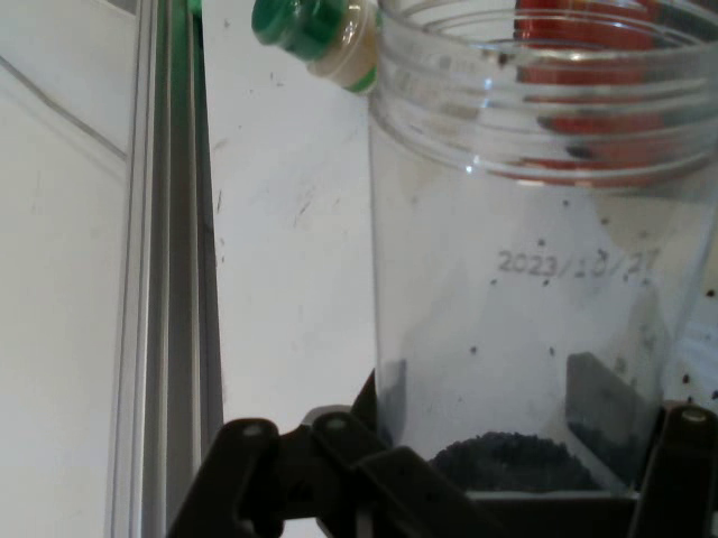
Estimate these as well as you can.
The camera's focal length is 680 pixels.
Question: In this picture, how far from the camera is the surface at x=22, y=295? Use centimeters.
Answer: Approximately 62.4 cm.

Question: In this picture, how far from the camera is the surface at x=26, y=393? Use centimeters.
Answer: Approximately 57.6 cm.

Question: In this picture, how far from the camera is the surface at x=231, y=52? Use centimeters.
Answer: Approximately 58.2 cm.

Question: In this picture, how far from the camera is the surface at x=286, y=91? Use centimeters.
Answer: Approximately 48.0 cm.

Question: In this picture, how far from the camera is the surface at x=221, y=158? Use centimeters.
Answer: Approximately 53.9 cm.

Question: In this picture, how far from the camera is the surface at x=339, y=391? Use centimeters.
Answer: Approximately 34.2 cm.

